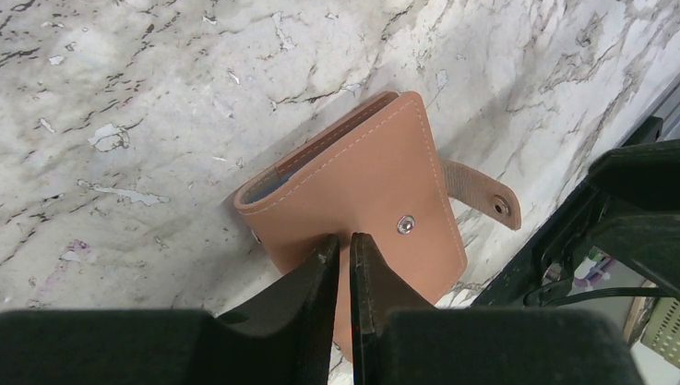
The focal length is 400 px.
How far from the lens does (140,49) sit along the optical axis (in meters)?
0.107

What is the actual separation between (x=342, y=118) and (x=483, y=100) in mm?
88

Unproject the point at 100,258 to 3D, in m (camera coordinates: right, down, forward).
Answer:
(-0.069, 0.019, 0.119)

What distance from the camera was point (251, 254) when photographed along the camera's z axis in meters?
0.149

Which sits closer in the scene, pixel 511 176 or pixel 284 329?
pixel 284 329

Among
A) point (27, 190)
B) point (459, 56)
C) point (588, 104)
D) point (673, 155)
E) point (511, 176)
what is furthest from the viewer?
point (588, 104)

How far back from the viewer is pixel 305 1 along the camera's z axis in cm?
12.7

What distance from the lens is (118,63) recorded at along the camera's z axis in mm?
105

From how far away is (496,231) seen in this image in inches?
10.02

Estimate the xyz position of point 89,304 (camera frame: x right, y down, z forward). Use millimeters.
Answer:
(-74, 33, 122)

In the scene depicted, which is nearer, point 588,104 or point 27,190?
point 27,190

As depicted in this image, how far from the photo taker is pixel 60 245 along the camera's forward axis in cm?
11.2

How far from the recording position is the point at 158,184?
0.398 ft

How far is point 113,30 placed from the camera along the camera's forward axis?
10.2cm

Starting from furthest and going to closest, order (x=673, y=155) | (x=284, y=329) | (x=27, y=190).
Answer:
(x=673, y=155), (x=27, y=190), (x=284, y=329)

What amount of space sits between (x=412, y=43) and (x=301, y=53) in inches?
2.01

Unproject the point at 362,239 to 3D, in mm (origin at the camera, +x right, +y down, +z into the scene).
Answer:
(8, 16, 133)

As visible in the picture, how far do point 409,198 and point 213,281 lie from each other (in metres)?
0.080

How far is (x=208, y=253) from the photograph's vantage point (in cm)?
13.9

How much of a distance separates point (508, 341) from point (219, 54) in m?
0.112

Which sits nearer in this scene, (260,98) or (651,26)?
(260,98)

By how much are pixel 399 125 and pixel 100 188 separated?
9.6 cm

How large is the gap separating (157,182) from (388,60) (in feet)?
0.306
